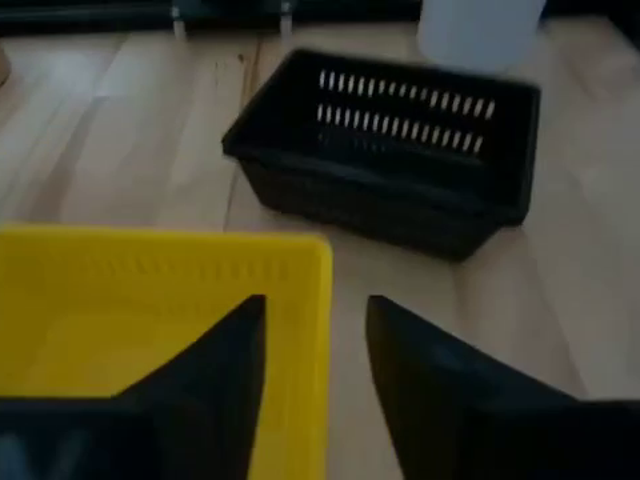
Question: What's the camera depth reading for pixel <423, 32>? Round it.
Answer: Approximately 38 cm.

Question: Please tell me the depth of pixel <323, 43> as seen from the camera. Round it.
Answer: Approximately 41 cm.

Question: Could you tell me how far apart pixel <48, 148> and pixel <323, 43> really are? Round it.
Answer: Approximately 26 cm.

